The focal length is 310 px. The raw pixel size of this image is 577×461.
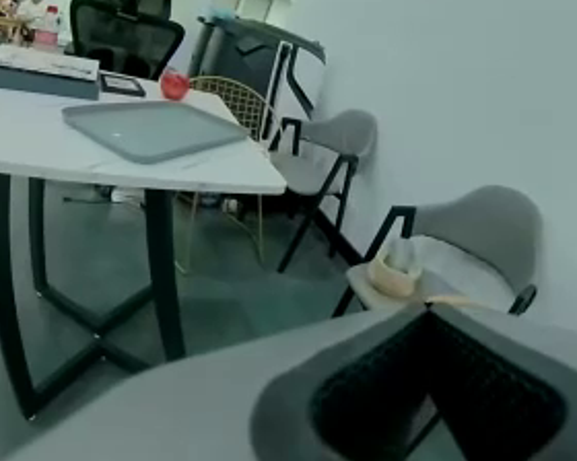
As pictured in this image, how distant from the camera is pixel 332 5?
6.480 ft

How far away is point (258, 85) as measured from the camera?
5.331 ft

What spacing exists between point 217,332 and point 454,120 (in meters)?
1.20

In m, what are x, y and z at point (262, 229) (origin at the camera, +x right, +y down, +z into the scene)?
(-0.144, -0.005, 1.864)

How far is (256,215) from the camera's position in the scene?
198.5 cm

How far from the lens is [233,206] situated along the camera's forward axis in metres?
1.88

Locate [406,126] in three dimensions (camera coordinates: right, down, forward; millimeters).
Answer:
(523, -473, 1305)

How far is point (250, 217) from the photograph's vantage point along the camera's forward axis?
1936 mm

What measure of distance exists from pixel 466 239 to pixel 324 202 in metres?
1.11

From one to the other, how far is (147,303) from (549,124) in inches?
59.41

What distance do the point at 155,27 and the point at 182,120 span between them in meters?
0.89

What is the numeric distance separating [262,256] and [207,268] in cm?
27.6

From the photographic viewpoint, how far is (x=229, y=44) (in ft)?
4.96

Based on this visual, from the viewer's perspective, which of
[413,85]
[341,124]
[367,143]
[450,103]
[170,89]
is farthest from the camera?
[341,124]

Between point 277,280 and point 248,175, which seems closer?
point 248,175

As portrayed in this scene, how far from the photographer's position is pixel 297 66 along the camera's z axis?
1.65 metres

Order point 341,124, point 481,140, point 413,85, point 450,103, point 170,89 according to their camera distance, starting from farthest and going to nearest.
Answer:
1. point 341,124
2. point 413,85
3. point 450,103
4. point 481,140
5. point 170,89

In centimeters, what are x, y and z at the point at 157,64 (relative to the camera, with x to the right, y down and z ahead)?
(-68.1, -74.1, 144.1)

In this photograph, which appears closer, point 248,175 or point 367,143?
point 248,175

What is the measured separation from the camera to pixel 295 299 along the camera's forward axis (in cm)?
141.8

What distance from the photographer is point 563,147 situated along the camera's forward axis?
2.212ft

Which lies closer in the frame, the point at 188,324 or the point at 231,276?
the point at 188,324

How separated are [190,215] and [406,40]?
146.6 cm
